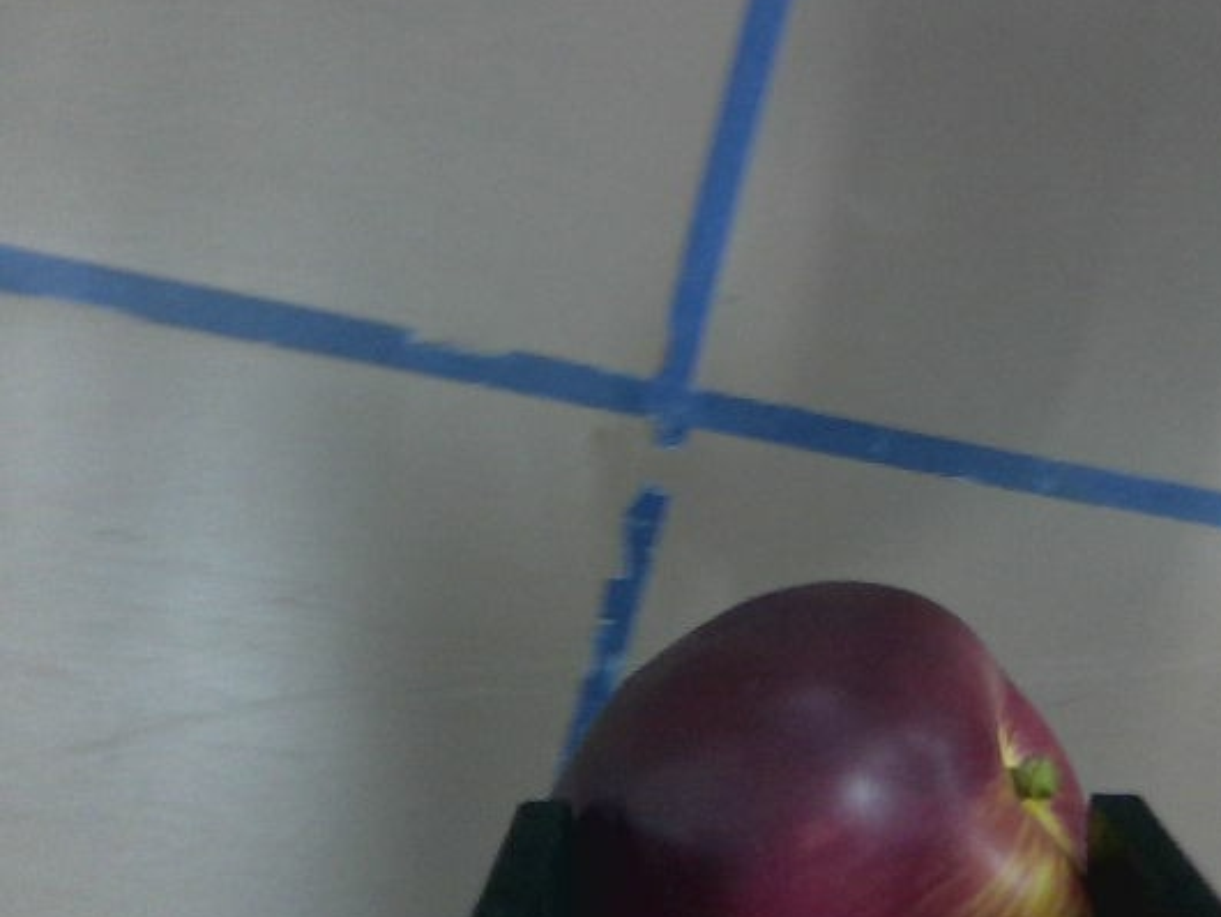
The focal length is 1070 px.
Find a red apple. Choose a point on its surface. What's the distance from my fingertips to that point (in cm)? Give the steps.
Where the fingertips would meet: at (826, 839), depth ~ 16.0 cm
Red apple: at (832, 814), depth ~ 13.6 cm
Ahead = object depth - fingertip depth = 13.6 - 16.0 = -2.4 cm
Right of the fingertips ~ -0.1 cm
Down from the fingertips ~ -1.2 cm
Distance = sqrt(ahead**2 + right**2 + down**2) = sqrt((-2.4)**2 + (-0.1)**2 + (-1.2)**2) = 2.7 cm
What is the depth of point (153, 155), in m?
0.231
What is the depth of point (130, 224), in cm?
23.3
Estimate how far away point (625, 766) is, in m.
0.154
